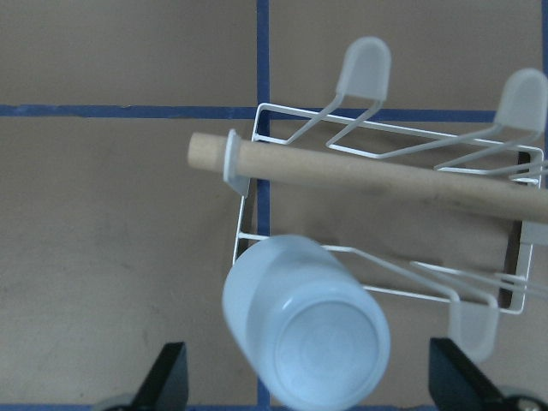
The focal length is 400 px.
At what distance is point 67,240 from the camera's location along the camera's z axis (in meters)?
0.314

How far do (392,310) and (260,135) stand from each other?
6.81 inches

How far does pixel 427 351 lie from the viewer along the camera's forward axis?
31.6cm

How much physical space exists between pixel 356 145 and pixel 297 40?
0.096m

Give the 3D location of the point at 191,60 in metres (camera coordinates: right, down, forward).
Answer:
(-0.068, -0.116, 0.319)

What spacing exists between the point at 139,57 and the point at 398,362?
31.9 cm

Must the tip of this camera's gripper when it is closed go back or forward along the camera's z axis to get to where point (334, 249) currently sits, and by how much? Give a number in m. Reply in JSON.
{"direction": "forward", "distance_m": 0.155}

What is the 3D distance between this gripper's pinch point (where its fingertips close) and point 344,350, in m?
0.016

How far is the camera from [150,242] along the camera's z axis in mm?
315

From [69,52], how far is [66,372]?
0.833ft

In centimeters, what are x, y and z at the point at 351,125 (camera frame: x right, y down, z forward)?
(6.0, -6.3, 31.4)

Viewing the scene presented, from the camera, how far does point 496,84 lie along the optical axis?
1.050 ft

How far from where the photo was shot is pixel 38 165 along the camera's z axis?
315 mm

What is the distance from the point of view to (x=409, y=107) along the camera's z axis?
12.55 inches

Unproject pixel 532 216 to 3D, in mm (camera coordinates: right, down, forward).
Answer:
(95, 4, 147)

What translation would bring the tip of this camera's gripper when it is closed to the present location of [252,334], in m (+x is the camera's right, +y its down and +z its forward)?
(-0.022, -0.002, 0.011)

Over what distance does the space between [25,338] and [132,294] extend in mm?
92

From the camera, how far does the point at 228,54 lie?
0.319m

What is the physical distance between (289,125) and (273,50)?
0.203 feet

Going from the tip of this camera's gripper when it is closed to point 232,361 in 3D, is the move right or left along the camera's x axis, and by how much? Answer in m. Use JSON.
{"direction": "left", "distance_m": 0.046}

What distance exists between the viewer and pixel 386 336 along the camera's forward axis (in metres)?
0.166

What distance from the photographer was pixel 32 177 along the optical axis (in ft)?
1.033
